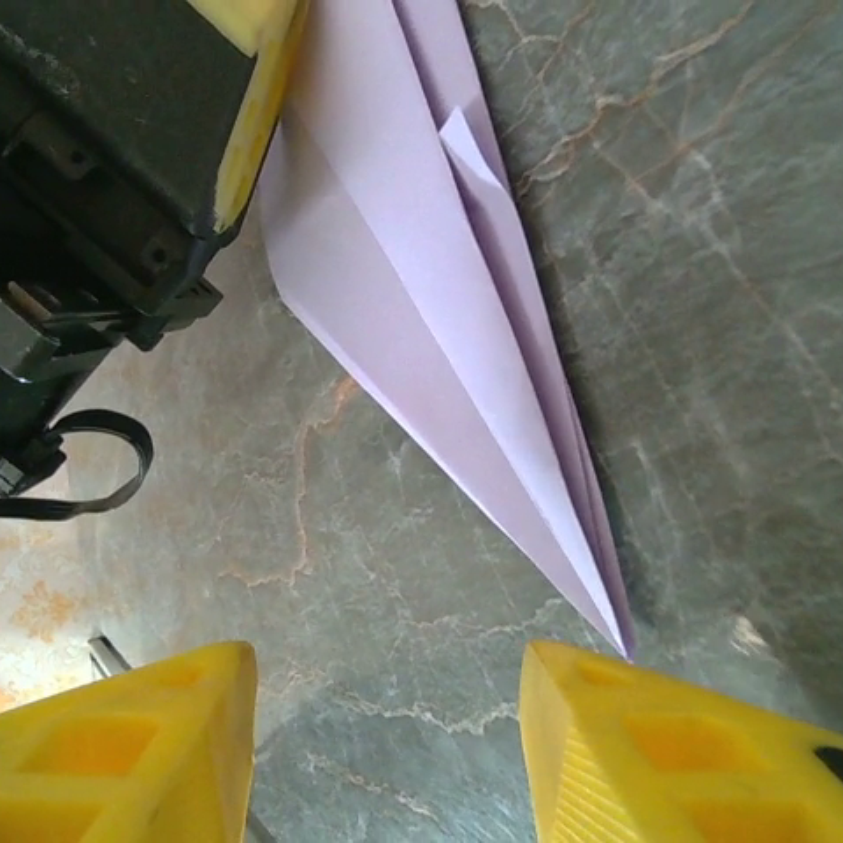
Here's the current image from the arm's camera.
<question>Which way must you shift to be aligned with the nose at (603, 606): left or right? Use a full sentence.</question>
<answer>Horizontally, the nose at (603, 606) is offset from the gripper to the right.</answer>
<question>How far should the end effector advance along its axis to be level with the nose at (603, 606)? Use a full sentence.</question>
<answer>Along the gripper's pointing direction, the nose at (603, 606) lies ahead of the fingertips by 18 mm.</answer>
